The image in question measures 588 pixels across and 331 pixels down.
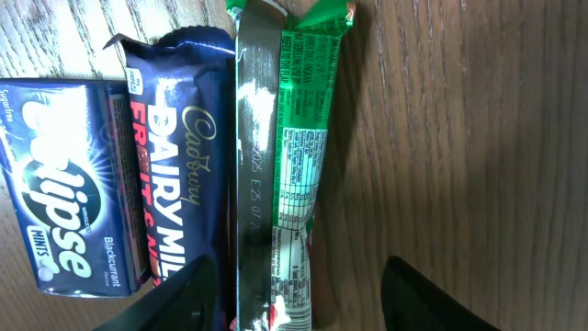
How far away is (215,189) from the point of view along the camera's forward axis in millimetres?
102

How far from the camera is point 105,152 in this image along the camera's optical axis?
0.094m

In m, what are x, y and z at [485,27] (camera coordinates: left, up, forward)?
(-0.063, 0.046, 0.098)

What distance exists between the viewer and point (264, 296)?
0.110m

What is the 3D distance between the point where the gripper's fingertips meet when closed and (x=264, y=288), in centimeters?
2.0

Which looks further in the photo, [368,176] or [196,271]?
[368,176]

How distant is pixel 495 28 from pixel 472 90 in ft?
0.067

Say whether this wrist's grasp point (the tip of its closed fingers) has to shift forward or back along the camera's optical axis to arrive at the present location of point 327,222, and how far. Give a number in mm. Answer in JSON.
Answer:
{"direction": "forward", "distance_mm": 27}

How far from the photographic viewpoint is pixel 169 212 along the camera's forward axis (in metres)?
0.101

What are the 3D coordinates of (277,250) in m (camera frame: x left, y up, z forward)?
(0.006, -0.029, 0.102)

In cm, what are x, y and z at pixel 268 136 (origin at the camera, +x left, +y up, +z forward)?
(0.8, 0.9, 9.0)

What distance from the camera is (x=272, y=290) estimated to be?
4.27 inches

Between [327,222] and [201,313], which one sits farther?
[327,222]

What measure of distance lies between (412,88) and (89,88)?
10.5cm

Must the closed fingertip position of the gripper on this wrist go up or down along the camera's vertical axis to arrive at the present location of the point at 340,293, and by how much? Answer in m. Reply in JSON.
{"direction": "down", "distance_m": 0.024}

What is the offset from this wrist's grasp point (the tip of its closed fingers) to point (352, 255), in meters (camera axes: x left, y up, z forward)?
(-0.025, -0.004, 0.032)

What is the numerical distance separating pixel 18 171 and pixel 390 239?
0.135m

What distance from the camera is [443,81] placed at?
0.340 feet

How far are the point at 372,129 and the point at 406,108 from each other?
0.014 metres

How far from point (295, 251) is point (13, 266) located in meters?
0.136

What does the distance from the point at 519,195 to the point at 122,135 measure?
0.485 feet

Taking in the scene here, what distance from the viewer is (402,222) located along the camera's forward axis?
4.77 inches

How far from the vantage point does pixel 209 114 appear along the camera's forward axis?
0.092 m

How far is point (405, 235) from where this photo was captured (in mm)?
123
